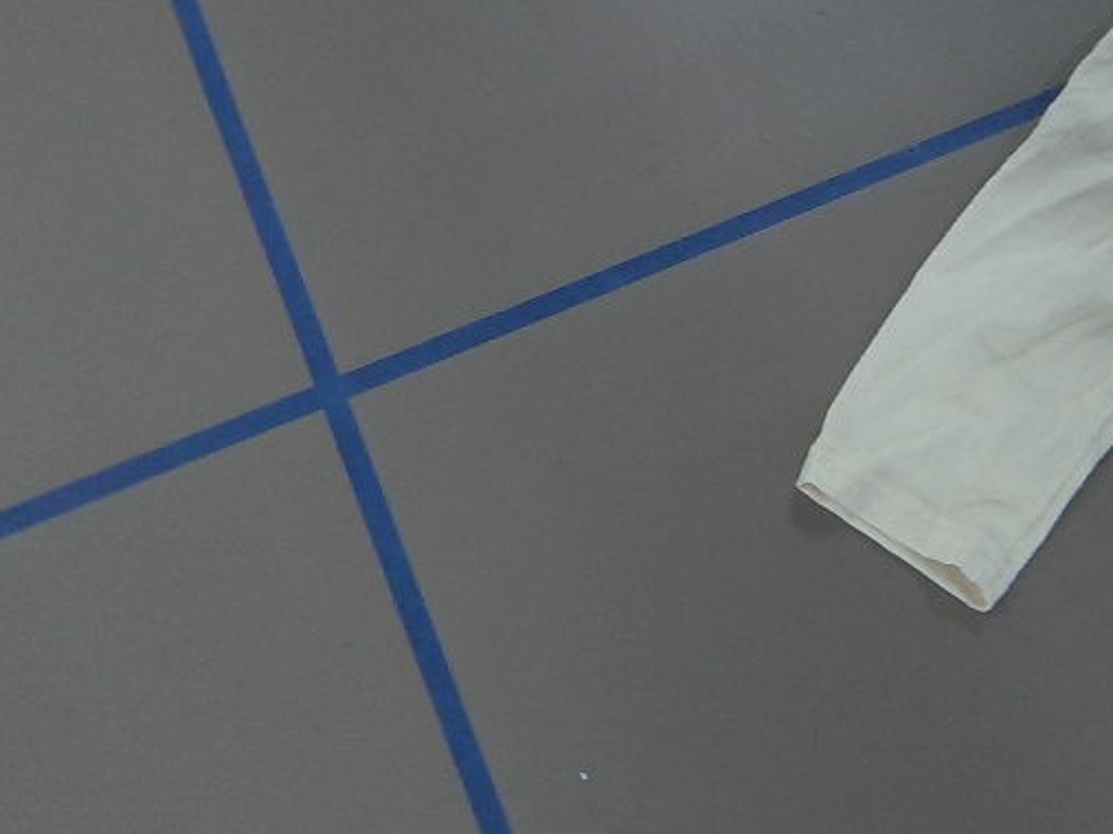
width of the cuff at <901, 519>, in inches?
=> 0.9 in
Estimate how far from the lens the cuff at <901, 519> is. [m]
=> 0.412 m
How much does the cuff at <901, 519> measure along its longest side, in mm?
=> 94 mm
